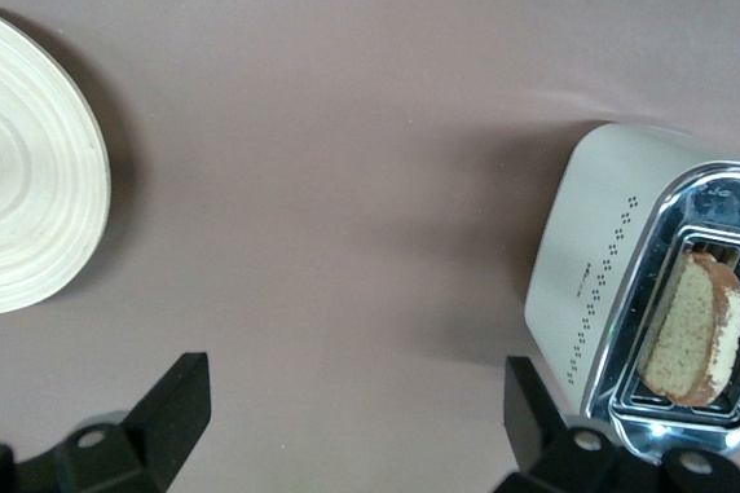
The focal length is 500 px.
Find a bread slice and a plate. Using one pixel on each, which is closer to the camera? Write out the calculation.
Bread slice: pixel (686, 364), depth ≈ 33.3 cm
Plate: pixel (43, 155), depth ≈ 46.2 cm
Comparison: 33.3 < 46.2
Closer: bread slice
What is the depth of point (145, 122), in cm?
47.7
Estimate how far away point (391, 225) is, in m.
0.522
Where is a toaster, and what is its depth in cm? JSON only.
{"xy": [646, 196], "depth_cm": 35.8}
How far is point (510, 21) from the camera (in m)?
0.468
